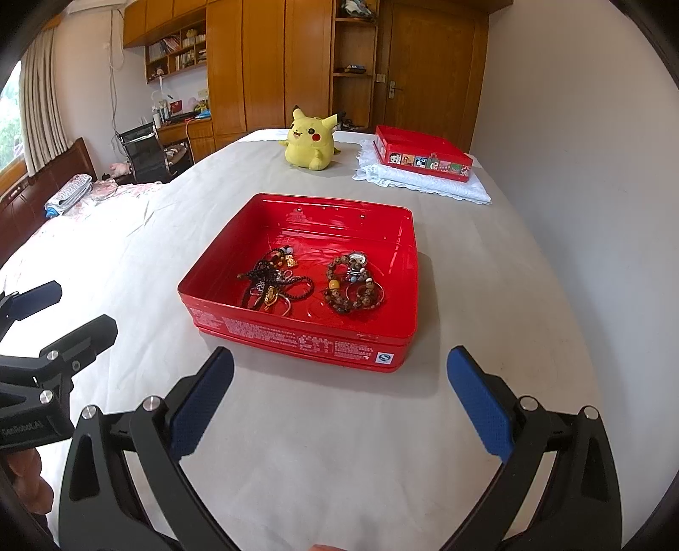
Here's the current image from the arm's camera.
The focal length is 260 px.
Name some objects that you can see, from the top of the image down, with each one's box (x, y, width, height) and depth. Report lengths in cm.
yellow Pikachu plush toy: [280, 106, 61, 65]; 55.9 cm
black office chair: [118, 123, 58, 61]; 168.1 cm
red tin box: [375, 125, 98, 58]; 56.9 cm
red box lid: [376, 125, 97, 42]; 69.4 cm
folded blanket: [353, 139, 138, 65]; 58.7 cm
red tin box: [178, 194, 240, 178]; 41.5 cm
black cord necklace: [238, 248, 76, 62]; 34.0 cm
beaded bracelet: [323, 253, 61, 61]; 30.7 cm

